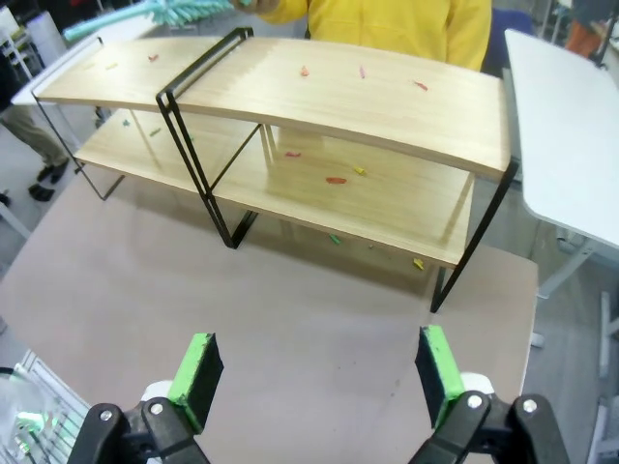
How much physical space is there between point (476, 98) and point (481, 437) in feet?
1.297

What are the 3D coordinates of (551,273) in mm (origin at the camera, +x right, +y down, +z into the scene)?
(1209, 172, 1457)

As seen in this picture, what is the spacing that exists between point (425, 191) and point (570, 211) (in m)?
0.468

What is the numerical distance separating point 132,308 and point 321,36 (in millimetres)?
759

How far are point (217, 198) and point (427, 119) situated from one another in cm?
35.2

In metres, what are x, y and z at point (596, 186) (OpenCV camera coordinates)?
(0.765, -0.141, 0.706)

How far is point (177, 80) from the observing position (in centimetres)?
40.2

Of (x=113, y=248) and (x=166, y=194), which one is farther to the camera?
(x=166, y=194)

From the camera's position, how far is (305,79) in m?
0.399

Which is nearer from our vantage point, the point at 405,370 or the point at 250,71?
the point at 250,71

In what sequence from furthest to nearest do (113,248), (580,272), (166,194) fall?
(580,272) → (166,194) → (113,248)

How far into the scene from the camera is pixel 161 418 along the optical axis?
0.279ft

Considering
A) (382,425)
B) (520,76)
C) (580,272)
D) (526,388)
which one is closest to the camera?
(382,425)

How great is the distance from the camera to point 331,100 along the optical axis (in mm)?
371

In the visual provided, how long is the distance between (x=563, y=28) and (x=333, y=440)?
14.070 feet

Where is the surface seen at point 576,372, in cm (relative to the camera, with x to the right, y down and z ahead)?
(122.1, 61.3, 118.5)

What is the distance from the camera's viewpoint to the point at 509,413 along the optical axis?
7.8 centimetres

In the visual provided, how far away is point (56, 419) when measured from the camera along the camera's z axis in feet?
2.008

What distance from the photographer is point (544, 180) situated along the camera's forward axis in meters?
0.725

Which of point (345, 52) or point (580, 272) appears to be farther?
point (580, 272)

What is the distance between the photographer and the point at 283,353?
0.563m

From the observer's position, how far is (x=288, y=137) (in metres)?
0.612

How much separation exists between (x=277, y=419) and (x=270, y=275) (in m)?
0.261
